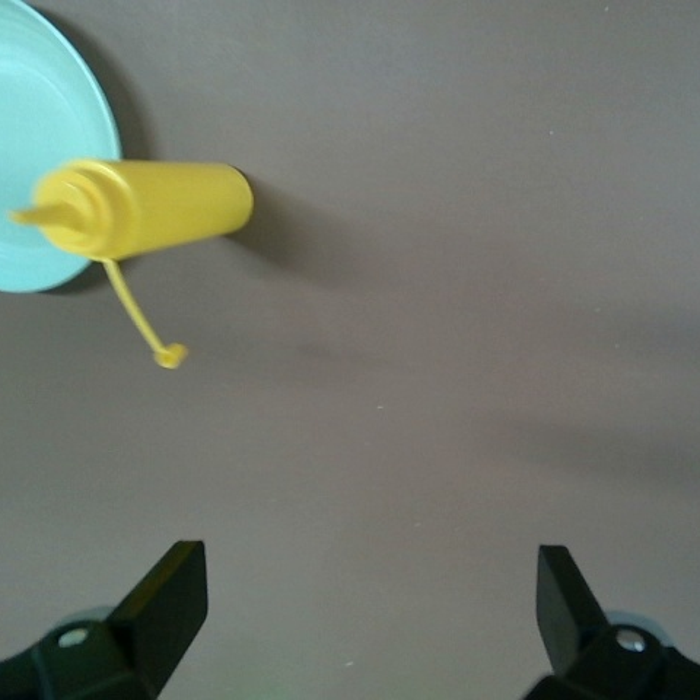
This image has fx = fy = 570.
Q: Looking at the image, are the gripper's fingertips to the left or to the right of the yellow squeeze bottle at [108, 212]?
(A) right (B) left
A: A
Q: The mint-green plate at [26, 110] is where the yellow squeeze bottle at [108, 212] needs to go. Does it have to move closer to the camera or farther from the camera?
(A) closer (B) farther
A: B
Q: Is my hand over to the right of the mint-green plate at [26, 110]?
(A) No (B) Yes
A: B
